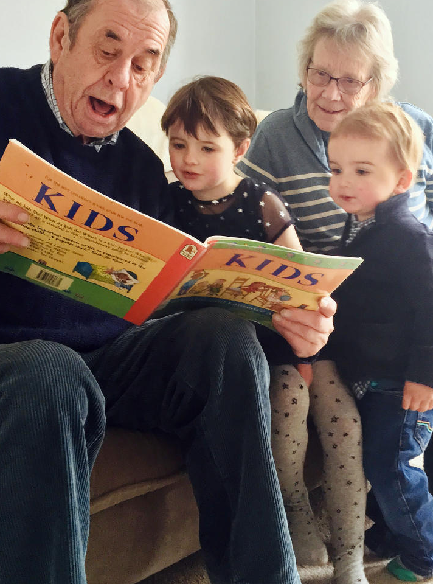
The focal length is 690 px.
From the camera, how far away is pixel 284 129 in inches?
60.6

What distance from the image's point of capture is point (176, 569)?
138 centimetres

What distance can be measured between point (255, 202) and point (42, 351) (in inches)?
21.5

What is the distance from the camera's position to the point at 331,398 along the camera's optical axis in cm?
130

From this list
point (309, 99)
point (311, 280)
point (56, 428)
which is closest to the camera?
point (56, 428)

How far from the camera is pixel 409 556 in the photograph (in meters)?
1.32

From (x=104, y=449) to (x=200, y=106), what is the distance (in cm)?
61

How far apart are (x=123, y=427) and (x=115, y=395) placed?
0.22ft

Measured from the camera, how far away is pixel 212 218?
1.28 m

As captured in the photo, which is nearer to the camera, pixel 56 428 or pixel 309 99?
pixel 56 428

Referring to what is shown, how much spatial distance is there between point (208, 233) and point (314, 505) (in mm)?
708

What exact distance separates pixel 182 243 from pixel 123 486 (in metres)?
0.41

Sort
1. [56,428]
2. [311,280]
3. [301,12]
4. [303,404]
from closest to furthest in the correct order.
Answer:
[56,428], [311,280], [303,404], [301,12]

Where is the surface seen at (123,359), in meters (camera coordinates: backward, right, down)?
(-1.13, -0.15, 0.11)

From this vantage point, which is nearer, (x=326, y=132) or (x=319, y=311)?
(x=319, y=311)

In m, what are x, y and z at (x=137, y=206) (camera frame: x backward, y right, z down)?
(-1.23, -0.14, -0.15)

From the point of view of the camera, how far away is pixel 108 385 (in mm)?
1120

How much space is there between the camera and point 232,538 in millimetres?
1020

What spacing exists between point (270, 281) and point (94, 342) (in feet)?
1.04

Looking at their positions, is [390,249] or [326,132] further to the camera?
[326,132]

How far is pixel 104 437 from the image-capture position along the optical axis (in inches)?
39.8

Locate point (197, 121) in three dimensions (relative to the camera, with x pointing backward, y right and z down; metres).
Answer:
(-1.22, -0.03, -0.31)

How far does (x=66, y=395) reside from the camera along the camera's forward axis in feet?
2.83
